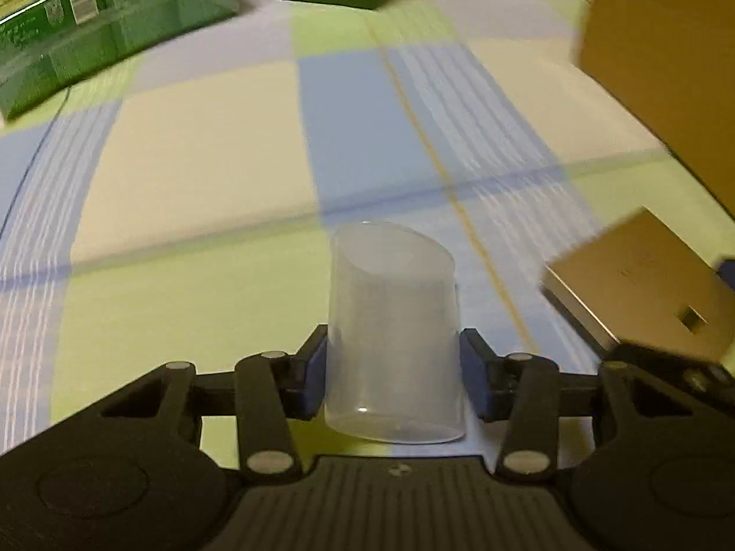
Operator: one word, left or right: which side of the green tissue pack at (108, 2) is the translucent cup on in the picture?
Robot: Right
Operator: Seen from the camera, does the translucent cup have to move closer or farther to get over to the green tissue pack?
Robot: Farther
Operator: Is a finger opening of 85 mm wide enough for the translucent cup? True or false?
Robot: True
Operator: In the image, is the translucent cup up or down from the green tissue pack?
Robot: Down
